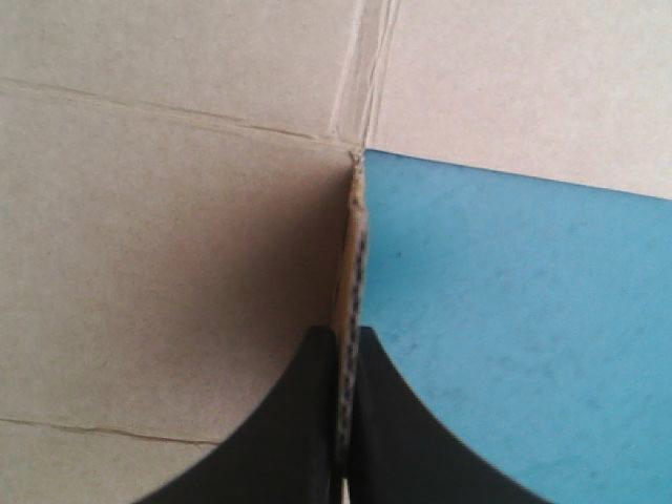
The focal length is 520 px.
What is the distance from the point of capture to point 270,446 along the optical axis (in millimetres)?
73

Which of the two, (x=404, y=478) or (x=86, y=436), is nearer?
(x=404, y=478)

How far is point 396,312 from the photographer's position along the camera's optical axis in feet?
0.561

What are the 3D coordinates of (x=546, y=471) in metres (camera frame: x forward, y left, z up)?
(0.186, -0.075, -0.087)

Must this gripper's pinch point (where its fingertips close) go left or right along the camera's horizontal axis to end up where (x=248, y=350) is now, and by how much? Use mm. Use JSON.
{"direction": "left", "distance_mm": 29}

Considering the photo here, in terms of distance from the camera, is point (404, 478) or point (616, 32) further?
point (616, 32)

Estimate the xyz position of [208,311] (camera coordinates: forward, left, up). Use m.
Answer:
(0.164, 0.040, -0.026)

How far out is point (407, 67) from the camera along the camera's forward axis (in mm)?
157

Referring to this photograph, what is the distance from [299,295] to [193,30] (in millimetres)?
85

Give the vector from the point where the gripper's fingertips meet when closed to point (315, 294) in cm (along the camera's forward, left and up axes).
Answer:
(4.4, 0.8, 1.1)

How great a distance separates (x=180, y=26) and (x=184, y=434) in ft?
0.415

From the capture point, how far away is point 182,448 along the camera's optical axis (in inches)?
6.70

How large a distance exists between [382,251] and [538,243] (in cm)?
5.1

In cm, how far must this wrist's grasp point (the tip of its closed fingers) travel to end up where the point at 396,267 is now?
5.3

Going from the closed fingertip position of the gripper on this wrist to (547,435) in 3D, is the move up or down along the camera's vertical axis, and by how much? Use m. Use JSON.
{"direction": "down", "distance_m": 0.041}

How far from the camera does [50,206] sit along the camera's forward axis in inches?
6.07

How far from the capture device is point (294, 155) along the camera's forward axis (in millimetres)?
159

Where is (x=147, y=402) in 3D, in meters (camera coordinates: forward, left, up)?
(0.167, 0.060, -0.056)

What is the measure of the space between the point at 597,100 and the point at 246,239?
11.8 centimetres

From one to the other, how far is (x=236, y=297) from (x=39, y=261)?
59mm

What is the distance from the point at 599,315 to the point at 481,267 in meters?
0.045

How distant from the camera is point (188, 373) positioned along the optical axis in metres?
0.166

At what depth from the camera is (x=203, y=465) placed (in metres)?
0.067

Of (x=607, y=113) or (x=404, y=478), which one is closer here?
(x=404, y=478)

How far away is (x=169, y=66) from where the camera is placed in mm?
151
